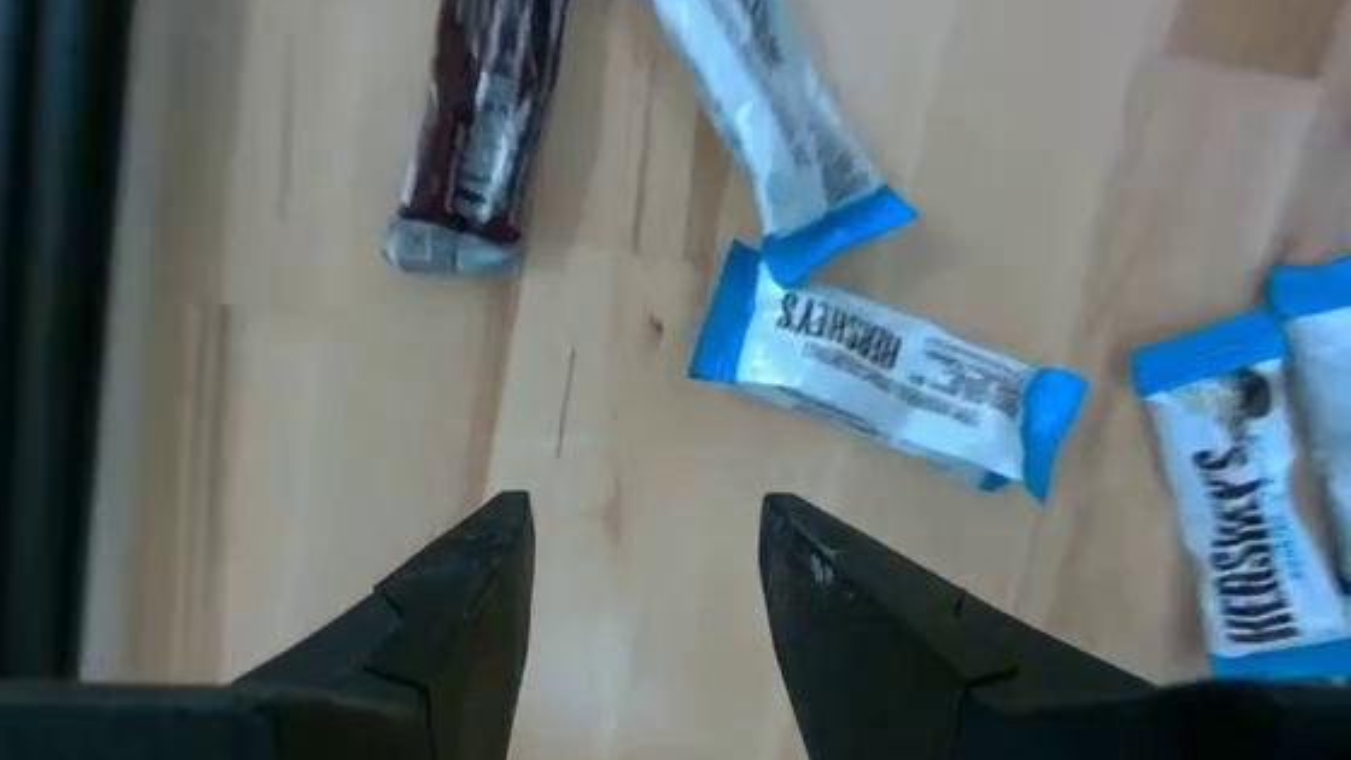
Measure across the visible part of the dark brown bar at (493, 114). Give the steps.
Physical span ≈ 2.5 cm
Edges: (428, 101), (541, 124)
Span in the image = sqrt((541 - 428)^2 + (124 - 101)^2) = 115 px
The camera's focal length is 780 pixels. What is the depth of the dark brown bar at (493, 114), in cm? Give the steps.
Depth = focal length * physical span / span in the image = 780 * 2.5 / 115 = 17.0 cm
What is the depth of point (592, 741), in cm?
20.5
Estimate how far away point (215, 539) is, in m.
0.194
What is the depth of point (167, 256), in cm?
18.2
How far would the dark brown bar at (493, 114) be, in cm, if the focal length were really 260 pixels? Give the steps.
Depth = focal length * physical span / span in the image = 260 * 2.5 / 115 = 5.7 cm
